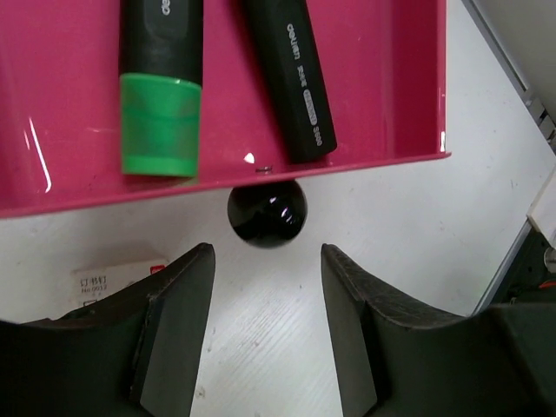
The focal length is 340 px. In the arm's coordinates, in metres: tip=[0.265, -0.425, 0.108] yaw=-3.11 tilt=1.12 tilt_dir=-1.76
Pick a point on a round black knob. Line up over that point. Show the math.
Round black knob: pixel (267, 215)
Spot straight below the gripper: (267, 250)
Gap right in the picture ≈ -0.011 m
Gap up in the picture ≈ 0.010 m
Picture right, in the arm's axes = (cos(yaw), sin(yaw)) = (cos(-3.11), sin(-3.11)) = (-1.000, -0.032)
Picture up, in the arm's axes = (-sin(yaw), cos(yaw)) = (0.032, -1.000)
Move = gap right · picture right + gap up · picture up = -0.011 · (-1.000, -0.032) + 0.010 · (0.032, -1.000) = (0.011, -0.010) m
Target = tip + move = (0.265, -0.425) + (0.011, -0.010) = (0.276, -0.435) m
Length of the move = √(0.011² + (-0.010)²) = 0.015 m
Already lined up (within 0.02 m)? 0.015 < 0.02, so yes
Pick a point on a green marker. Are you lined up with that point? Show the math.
Green marker: pixel (161, 41)
Spot straight below the gripper: (267, 250)
Gap right in the picture ≈ -0.051 m
Gap up in the picture ≈ 0.065 m
Picture right, in the arm's axes = (cos(yaw), sin(yaw)) = (cos(-3.11), sin(-3.11)) = (-1.000, -0.032)
Picture up, in the arm's axes = (-sin(yaw), cos(yaw)) = (0.032, -1.000)
Move = gap right · picture right + gap up · picture up = -0.051 · (-1.000, -0.032) + 0.065 · (0.032, -1.000) = (0.053, -0.063) m
Target = tip + move = (0.265, -0.425) + (0.053, -0.063) = (0.318, -0.488) m
Length of the move = √(0.053² + (-0.063)²) = 0.082 m
Lined up (within 0.02 m)? 0.082 ≥ 0.02, so no
